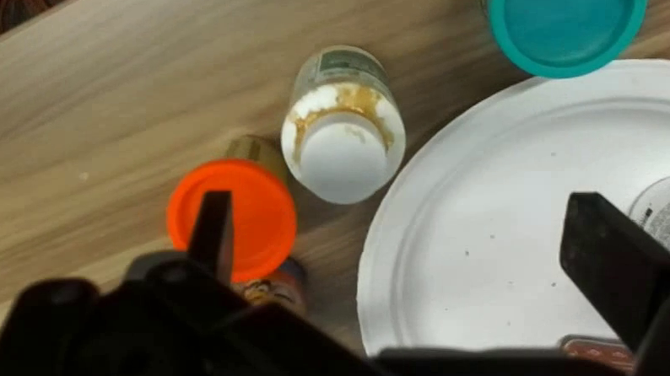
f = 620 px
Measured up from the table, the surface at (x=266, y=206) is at 5.5 cm.
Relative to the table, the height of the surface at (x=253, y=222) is 5.4 cm.
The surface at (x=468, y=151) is 1.8 cm above the table.
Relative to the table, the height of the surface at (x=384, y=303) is 2.0 cm.
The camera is 27.3 cm above the table.
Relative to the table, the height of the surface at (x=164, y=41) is 0.0 cm.
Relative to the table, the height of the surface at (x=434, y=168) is 1.8 cm.
